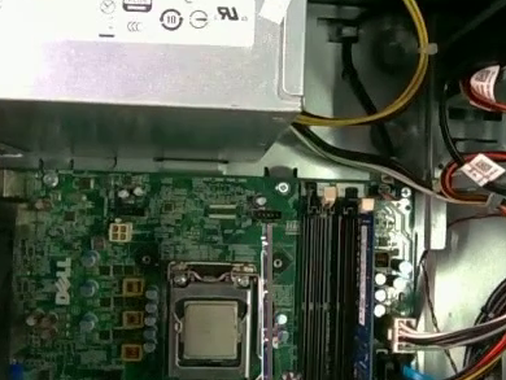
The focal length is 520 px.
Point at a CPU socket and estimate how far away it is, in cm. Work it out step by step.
Position in the image: (210, 295)
Edges: (169, 321), (252, 323)
Size in the image = √((252 − 169)² + (323 − 321)²) = 83 px
True size ≈ 4.7 cm
Depth = focal length × true size ÷ size in the image = 520 × 4.7 ÷ 83 = 29.4 cm
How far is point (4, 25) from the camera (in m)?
0.152
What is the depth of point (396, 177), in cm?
29.5
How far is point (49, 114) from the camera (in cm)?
17.4
